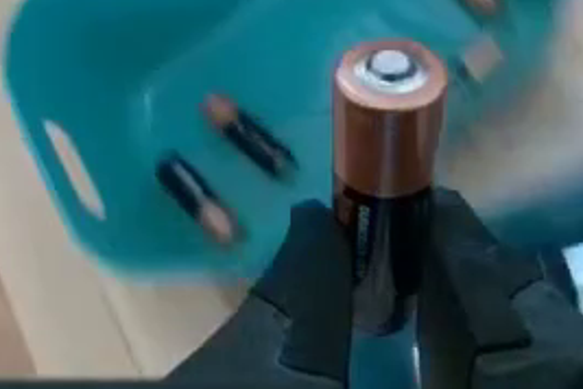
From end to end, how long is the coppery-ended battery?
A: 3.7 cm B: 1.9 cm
A

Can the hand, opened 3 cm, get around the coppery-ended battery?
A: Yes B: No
A

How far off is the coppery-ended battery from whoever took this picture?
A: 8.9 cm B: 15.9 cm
A

